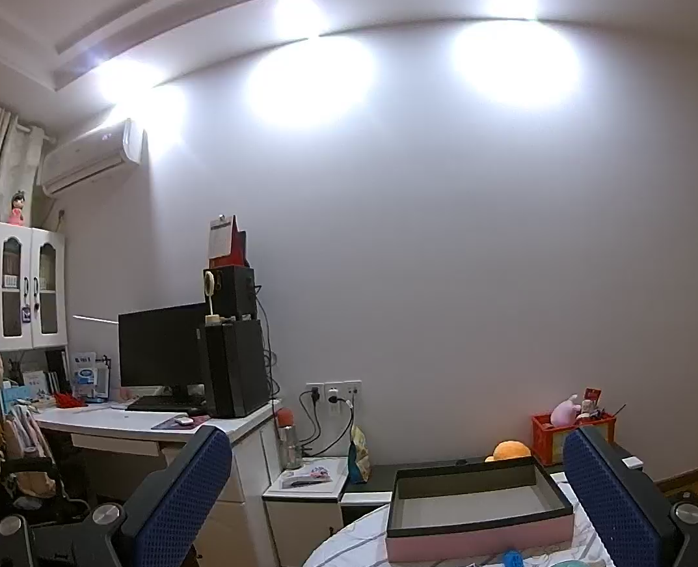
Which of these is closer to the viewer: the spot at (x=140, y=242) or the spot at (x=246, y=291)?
spot at (x=246, y=291)

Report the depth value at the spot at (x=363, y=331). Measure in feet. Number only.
5.5

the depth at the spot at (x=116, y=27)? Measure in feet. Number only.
4.9

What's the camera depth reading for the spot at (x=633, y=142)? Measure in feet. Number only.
5.0

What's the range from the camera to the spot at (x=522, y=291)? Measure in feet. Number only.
5.2

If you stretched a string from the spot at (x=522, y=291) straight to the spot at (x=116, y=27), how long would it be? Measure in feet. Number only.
7.8

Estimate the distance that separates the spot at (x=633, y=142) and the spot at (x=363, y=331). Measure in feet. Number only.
5.3

